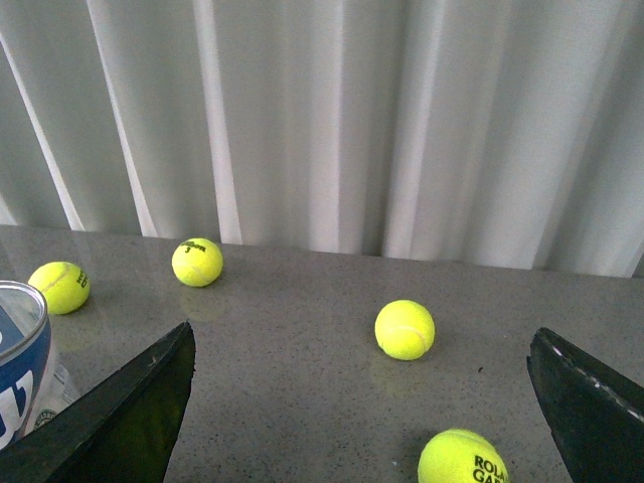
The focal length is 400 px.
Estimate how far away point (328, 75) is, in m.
0.525
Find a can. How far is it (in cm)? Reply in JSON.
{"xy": [34, 336], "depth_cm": 22.5}
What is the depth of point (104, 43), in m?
0.520
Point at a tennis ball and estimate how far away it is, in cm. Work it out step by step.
Position in the image: (406, 331)
Opposite edges: (375, 330), (434, 330)
Size in pixels = 434 - 375 = 59 px
Actual size: about 6.5 cm
Distance from the camera = focal length * actual size / size in pixels = 400 * 6.5 / 59 = 44.1 cm
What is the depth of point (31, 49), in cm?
55.0
